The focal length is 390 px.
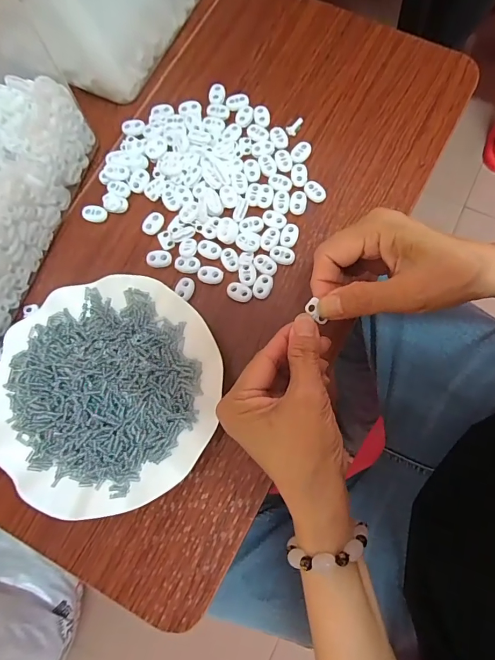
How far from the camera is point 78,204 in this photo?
40.7 cm

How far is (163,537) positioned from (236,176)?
321mm

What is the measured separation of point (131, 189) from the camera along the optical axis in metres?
0.399

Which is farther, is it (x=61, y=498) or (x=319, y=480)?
(x=61, y=498)

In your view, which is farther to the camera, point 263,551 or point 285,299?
point 263,551

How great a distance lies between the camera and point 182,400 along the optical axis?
0.322 metres

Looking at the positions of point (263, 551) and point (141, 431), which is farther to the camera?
point (263, 551)

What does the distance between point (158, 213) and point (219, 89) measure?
142 millimetres

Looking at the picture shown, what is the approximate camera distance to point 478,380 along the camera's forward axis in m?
0.406

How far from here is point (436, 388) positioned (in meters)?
0.417

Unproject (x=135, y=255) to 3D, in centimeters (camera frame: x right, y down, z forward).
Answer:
(-9.9, -6.7, 38.4)

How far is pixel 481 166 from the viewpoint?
89.5 centimetres

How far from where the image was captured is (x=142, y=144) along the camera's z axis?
40.5 cm

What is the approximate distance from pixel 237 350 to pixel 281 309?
2.09 inches

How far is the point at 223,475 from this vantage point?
0.320m

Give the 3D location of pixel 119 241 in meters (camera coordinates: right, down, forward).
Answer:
(-0.115, -0.081, 0.392)

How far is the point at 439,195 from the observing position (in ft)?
2.912

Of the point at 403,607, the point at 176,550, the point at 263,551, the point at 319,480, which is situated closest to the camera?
the point at 319,480

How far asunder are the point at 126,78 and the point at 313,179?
0.208 m

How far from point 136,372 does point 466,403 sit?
34.1 cm

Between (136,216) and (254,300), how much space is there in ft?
0.461

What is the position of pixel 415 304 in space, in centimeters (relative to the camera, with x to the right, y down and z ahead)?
(10.6, -1.6, 23.4)

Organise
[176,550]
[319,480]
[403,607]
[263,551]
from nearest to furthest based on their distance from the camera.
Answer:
[319,480]
[176,550]
[403,607]
[263,551]
